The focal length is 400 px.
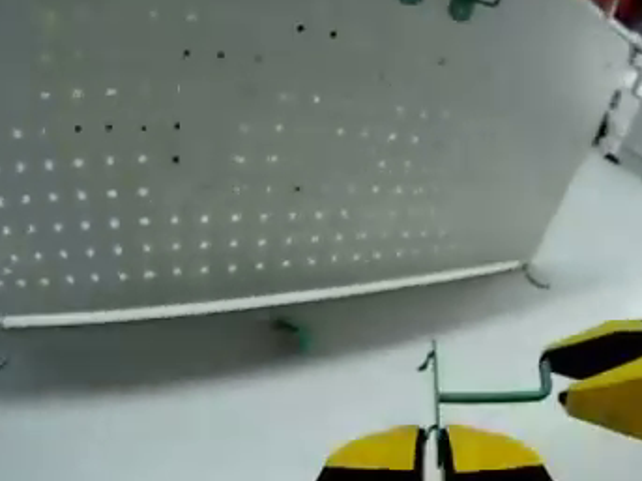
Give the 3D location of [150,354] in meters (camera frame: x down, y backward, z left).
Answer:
(0.096, -0.319, 0.155)

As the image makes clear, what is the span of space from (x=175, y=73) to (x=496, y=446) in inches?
10.70

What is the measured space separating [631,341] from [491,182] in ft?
1.086

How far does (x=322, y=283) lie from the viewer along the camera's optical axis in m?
0.411

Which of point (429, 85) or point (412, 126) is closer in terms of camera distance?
point (429, 85)

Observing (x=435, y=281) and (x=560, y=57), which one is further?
(x=435, y=281)

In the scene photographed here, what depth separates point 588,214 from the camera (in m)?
0.819

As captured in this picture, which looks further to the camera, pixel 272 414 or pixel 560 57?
pixel 560 57

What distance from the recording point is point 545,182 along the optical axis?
0.452 m

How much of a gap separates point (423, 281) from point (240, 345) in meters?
0.237

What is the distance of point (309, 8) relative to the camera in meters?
0.247

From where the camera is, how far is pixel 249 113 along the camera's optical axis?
0.281 metres

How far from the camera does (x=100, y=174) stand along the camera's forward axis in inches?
10.38

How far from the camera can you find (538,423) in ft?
1.001

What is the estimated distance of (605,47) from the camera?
13.63 inches

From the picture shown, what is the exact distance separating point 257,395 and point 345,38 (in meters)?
0.283

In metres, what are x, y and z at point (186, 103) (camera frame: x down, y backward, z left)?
(-0.093, -0.260, 0.100)
